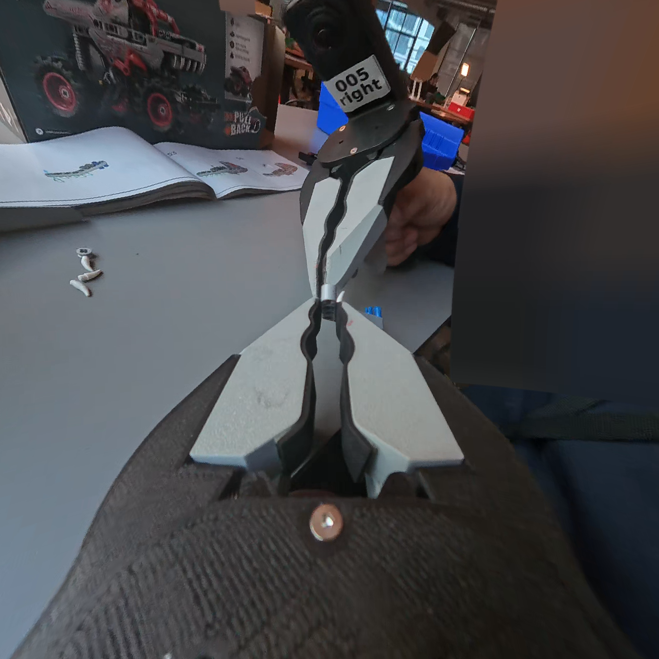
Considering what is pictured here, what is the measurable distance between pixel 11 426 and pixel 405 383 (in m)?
0.148

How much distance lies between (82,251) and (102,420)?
0.123m

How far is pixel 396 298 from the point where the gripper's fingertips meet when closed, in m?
0.113

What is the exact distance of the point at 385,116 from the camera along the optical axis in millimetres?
196

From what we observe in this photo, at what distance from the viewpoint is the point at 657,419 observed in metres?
0.132

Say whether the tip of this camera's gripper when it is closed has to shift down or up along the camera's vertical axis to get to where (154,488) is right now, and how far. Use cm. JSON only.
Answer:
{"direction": "down", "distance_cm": 4.9}

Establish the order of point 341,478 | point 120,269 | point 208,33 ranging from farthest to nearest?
point 208,33, point 120,269, point 341,478

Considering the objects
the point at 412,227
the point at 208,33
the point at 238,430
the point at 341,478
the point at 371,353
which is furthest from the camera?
the point at 208,33

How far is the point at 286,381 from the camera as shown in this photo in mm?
85

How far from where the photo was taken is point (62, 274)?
0.162 meters

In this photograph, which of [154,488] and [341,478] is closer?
[154,488]

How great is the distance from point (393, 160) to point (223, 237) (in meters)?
0.148

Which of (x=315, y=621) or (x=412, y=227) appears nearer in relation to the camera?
(x=315, y=621)

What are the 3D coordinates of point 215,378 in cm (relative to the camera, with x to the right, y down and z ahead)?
(-3.5, 1.5, 8.6)

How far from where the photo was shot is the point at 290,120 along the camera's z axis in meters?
0.663

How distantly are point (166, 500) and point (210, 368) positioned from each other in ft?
0.316

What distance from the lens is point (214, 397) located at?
0.079m

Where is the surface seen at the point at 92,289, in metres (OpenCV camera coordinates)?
(-0.137, -0.023, 0.160)

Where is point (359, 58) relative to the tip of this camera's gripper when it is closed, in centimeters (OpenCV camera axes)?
(1.9, -15.7, 2.3)

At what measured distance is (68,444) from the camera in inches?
4.22

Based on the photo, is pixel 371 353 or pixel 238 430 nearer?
pixel 238 430

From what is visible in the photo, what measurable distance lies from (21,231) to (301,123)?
684 mm

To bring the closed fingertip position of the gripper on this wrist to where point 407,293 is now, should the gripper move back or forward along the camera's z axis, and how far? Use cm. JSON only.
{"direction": "forward", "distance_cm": 10.6}

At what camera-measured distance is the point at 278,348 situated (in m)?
0.098

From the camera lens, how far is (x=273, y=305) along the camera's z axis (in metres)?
0.194

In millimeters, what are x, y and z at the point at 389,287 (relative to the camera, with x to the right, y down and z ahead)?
(56, -39, 257)

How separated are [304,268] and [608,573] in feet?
0.780
